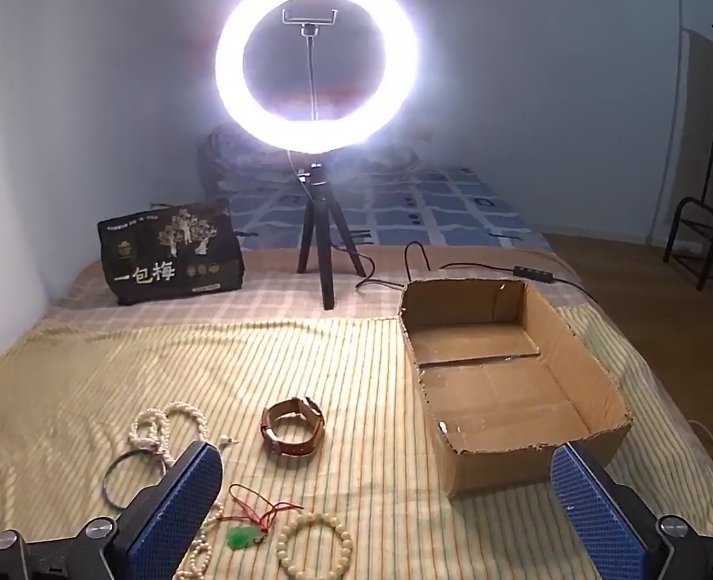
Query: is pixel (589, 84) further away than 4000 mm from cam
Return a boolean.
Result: False
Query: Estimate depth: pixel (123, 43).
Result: 710 mm
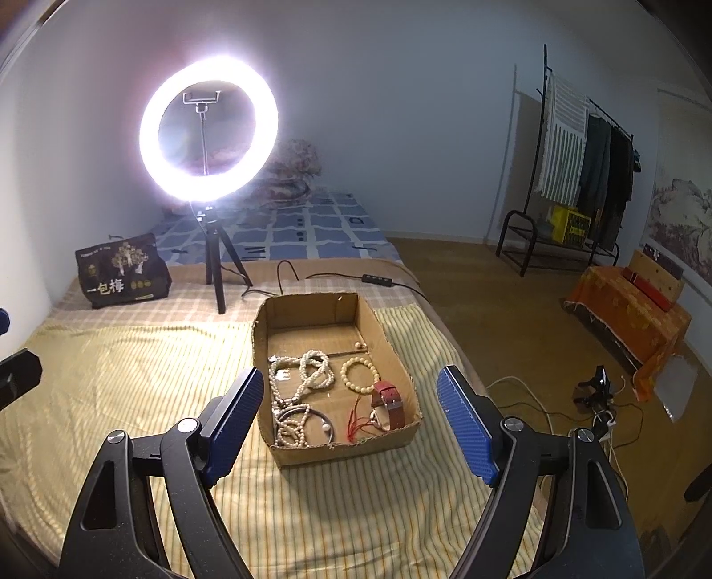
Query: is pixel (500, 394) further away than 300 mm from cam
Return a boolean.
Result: True
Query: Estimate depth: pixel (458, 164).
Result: 1663 mm
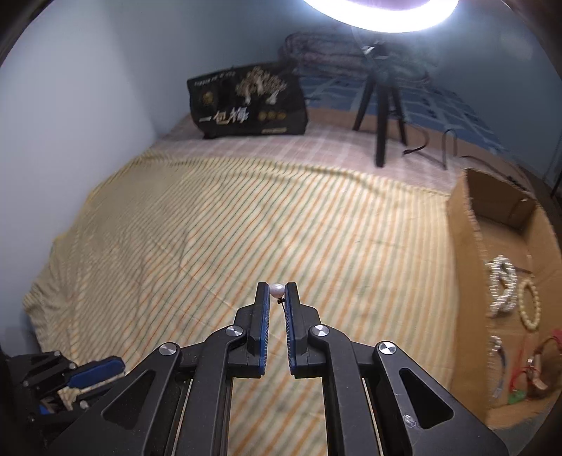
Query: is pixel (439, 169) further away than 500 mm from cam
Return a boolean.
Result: False
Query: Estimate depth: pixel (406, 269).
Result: 179 mm
